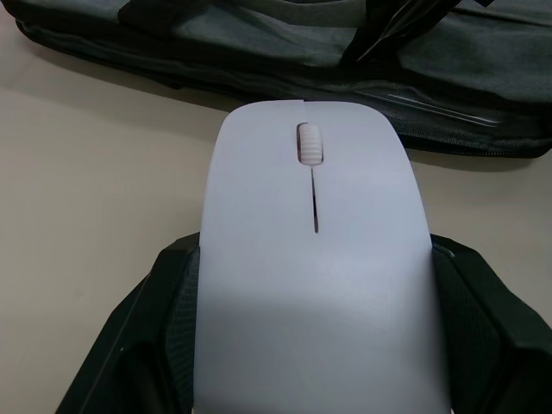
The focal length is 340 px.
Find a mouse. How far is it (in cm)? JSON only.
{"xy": [319, 323], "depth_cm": 7.4}
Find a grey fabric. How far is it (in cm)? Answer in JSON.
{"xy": [493, 49], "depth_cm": 17.9}
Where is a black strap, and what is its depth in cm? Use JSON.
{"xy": [153, 17], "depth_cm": 20.1}
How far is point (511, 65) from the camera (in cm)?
17.4
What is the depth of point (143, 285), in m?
0.07
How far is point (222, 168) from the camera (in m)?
0.10
